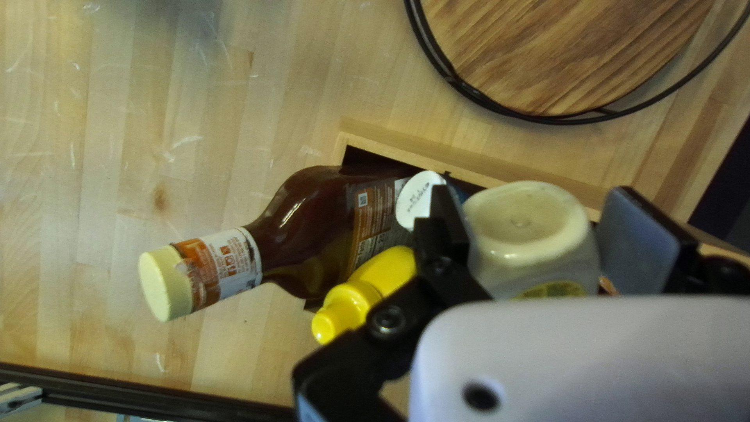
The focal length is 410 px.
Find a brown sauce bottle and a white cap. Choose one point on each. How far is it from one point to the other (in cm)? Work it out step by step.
Brown sauce bottle: at (313, 226), depth: about 23.4 cm
White cap: at (420, 201), depth: about 26.0 cm
Offset in the image plane: about 6.6 cm
Depth offset = 26.0 - 23.4 = 2.6 cm
Distance = sqrt(offset in the image plane^2 + depth offset^2) = sqrt(6.6^2 + 2.6^2) = 7.1 cm
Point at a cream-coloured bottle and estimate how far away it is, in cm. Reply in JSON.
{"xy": [532, 226], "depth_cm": 15.8}
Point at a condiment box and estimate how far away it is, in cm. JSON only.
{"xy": [391, 147], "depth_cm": 26.7}
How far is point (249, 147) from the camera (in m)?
0.33
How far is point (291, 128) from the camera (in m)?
0.33
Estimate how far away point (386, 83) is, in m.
0.32
